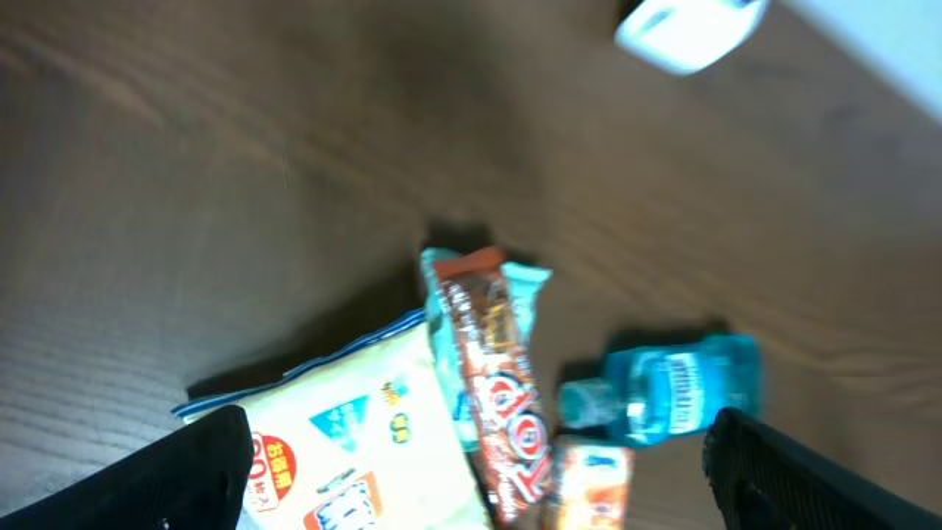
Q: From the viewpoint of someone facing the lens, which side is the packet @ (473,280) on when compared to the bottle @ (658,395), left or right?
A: right
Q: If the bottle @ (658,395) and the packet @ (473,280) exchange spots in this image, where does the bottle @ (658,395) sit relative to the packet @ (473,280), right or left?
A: left
